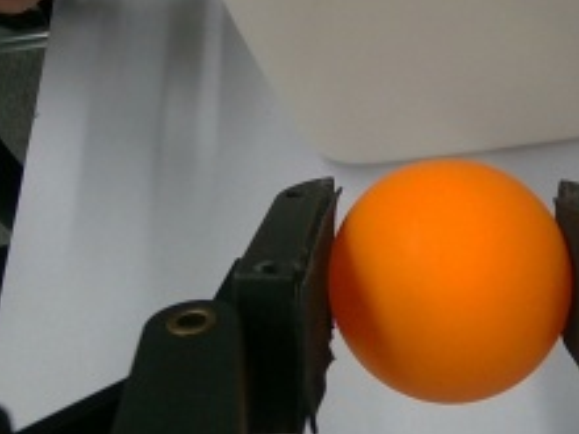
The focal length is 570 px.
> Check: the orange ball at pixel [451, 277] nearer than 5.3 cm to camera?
no
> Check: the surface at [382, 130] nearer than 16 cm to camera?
no
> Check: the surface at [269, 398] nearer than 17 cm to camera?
yes
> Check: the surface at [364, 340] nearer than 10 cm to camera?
yes
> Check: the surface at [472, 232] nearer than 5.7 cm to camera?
no
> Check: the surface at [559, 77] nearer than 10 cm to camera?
no
